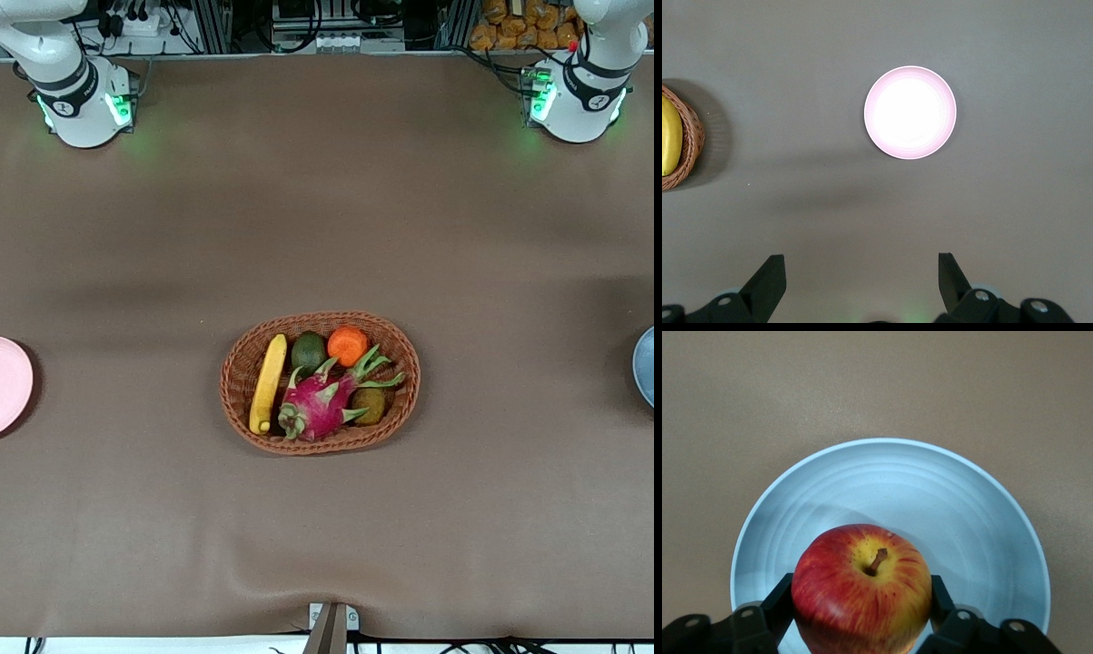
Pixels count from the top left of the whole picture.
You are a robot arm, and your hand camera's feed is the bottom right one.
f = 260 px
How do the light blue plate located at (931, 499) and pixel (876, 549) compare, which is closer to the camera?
pixel (876, 549)
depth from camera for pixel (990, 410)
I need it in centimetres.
16.9 cm
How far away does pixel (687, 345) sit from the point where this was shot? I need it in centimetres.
18.3 cm
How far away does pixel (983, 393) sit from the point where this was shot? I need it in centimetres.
16.9 cm
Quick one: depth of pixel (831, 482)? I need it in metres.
0.172 m
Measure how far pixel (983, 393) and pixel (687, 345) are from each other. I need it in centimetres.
20.7 cm
